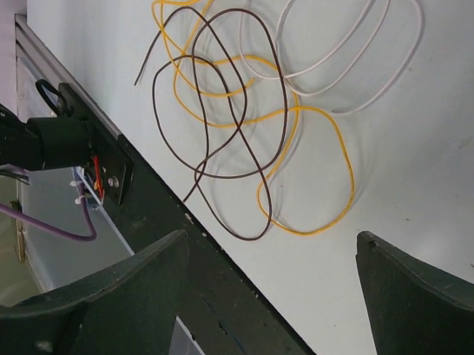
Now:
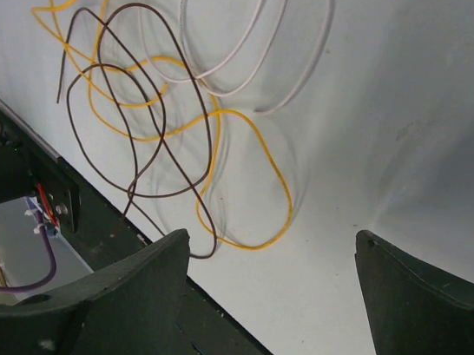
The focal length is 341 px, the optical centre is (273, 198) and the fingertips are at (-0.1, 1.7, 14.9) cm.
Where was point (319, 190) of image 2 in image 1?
[379, 186]
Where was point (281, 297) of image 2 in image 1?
[322, 281]
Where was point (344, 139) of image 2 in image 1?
[411, 144]
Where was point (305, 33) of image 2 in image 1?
[392, 52]
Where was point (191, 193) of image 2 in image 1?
[256, 177]
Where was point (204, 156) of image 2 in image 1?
[273, 146]
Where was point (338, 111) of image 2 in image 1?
[410, 120]
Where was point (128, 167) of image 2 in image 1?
[194, 148]
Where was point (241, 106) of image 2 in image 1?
[320, 106]
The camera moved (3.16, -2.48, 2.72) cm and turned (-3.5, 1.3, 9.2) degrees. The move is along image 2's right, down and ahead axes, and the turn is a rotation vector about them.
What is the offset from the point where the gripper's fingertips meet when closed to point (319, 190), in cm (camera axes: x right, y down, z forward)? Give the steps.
Match in image 1: (379, 186)
Lens distortion: small
Without the rotation = (379, 186) rotated by (3.5, -1.3, -9.2) degrees = (366, 149)
Parallax in x = 366 - 319 = 47 px
Pixels from centre = 366 - 273 = 93 px
Depth = (focal length * move right - pixels from centre * move ahead) / parallax = (341 * 3.16 - 93 * 2.72) / 47 = (1077.56 - 252.96) / 47 = 824.6 / 47 = 17.5 cm
Right of the camera = (x - centre x) * depth / focal length = (319 - 273) * 17.5 / 341 = 2.4 cm
Down from the camera = (y - centre y) * depth / focal length = (190 - 198) * 17.5 / 341 = -0.4 cm
Offset = (right, down, depth) - fingertips = (2.4, -0.4, 17.5) - (-0.1, 1.7, 14.9) = (2.5, -2.1, 2.6) cm
Between the fingers? no
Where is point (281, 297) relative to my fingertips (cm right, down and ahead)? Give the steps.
Match in image 1: (322, 281)
Lens distortion: small
Without the rotation = (322, 281) rotated by (3.5, -1.3, -9.2) degrees = (324, 251)
Parallax in y = 251 - 297 = -46 px
Pixels from centre = 251 - 198 = 53 px
Depth = (focal length * move down - pixels from centre * move ahead) / parallax = (341 * (-2.48) - 53 * 2.72) / (-46) = (-845.68 - 144.16) / (-46) = -989.84 / (-46) = 21.5 cm
Right of the camera = (x - centre x) * depth / focal length = (281 - 273) * 21.5 / 341 = 0.5 cm
Down from the camera = (y - centre y) * depth / focal length = (297 - 198) * 21.5 / 341 = 6.2 cm
Offset = (right, down, depth) - fingertips = (0.5, 6.2, 21.5) - (-0.1, 1.7, 14.9) = (0.6, 4.5, 6.6) cm
Between the fingers? no
